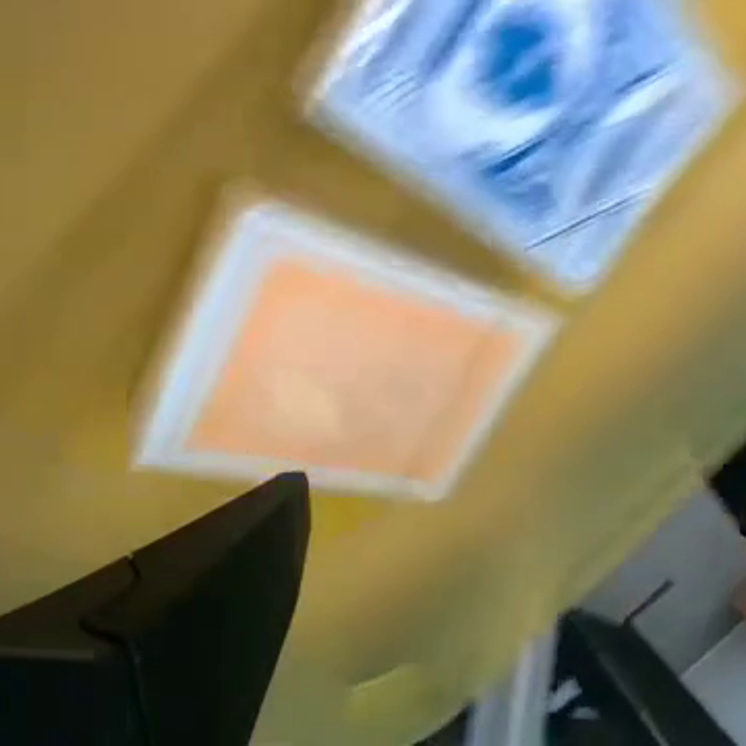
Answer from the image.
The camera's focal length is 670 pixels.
1. What is the projected distance from the fingertips to the large playing card seen at (537,106) along the approach direction? I need it in centimeters.
Approx. 5.8 cm
2. Looking through the wrist camera, do I go up or down to face the large playing card seen at (537,106) head-on?
Up
3. How far should the hand move laterally to line up with the large playing card seen at (537,106)? I need it in centimeters.
Right 0.6 cm
